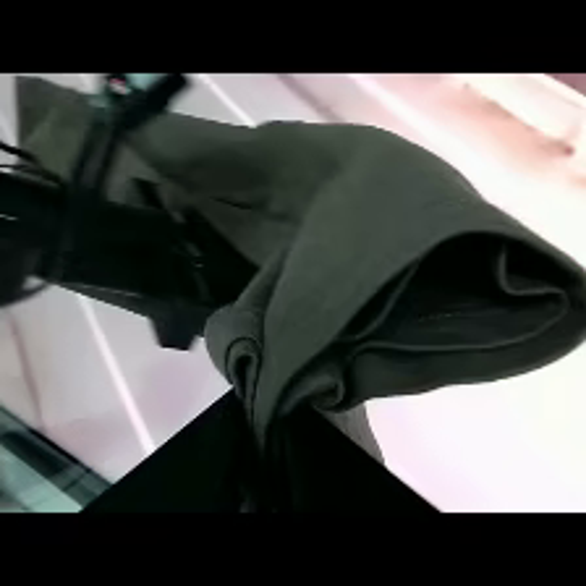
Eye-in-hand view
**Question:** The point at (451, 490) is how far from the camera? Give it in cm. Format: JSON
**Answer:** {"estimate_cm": 43.4}

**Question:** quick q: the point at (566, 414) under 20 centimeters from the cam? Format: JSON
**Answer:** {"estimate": false}

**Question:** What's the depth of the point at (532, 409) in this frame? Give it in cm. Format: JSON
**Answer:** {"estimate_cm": 40.8}

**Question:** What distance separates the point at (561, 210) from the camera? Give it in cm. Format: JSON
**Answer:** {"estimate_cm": 40.0}

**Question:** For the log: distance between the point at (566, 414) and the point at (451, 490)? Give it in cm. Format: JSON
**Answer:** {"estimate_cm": 9.5}

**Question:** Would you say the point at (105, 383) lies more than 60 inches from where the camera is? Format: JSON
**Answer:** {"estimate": false}

